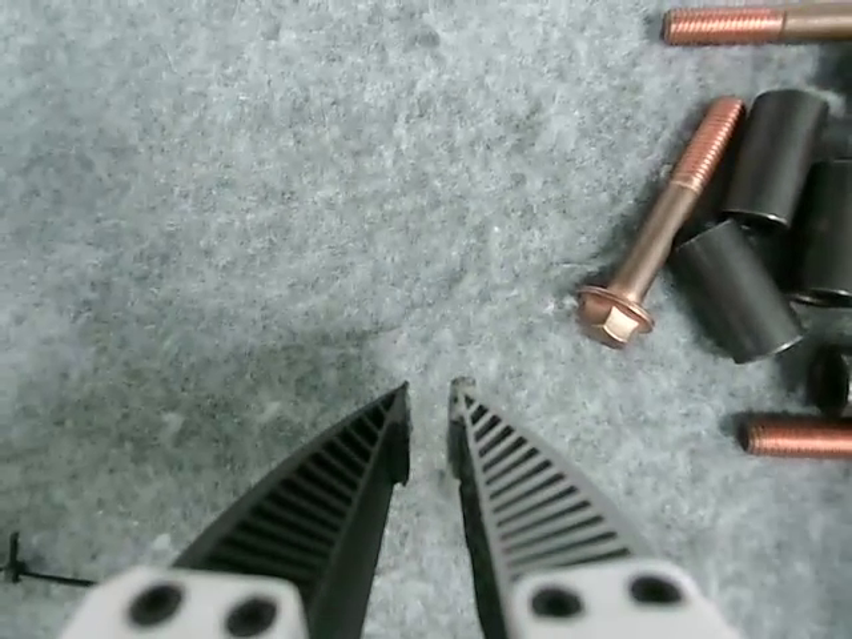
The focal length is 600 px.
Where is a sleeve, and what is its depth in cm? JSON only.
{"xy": [731, 288], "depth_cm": 14.8}
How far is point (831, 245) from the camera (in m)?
0.15
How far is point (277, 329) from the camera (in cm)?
17.0
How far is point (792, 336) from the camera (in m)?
0.14
